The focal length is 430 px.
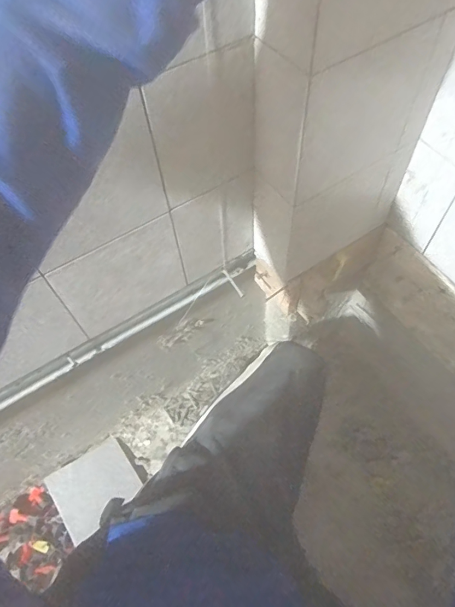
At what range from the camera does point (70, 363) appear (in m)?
0.58

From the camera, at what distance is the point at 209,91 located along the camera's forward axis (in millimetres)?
390

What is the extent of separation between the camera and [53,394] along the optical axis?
24.34 inches

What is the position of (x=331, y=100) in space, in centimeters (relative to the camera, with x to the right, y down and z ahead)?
(9.0, -17.6, 37.4)

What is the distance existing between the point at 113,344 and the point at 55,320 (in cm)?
12.3

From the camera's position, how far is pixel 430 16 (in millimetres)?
365

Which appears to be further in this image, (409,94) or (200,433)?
(200,433)

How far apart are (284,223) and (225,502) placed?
1.143 ft

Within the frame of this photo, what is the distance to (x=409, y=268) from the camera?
0.64 meters

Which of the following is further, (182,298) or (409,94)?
(182,298)

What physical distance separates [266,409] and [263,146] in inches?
13.56

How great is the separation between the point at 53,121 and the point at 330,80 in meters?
0.23

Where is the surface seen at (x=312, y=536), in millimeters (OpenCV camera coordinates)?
(151, 413, 765)

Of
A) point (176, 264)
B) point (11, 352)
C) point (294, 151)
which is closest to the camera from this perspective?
point (294, 151)

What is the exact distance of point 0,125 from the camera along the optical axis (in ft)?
0.69

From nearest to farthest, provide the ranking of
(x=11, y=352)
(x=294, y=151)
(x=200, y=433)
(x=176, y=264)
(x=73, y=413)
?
(x=294, y=151) → (x=11, y=352) → (x=176, y=264) → (x=200, y=433) → (x=73, y=413)

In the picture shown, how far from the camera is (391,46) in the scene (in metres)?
0.36

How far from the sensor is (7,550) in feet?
2.45

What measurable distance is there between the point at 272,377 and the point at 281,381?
0.02m

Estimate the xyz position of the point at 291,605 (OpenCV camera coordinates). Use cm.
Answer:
(6.6, 31.2, 44.6)

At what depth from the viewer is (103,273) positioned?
18.82 inches

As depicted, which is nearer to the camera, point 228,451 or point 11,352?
point 11,352

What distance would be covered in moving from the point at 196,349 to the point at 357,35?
56.8cm
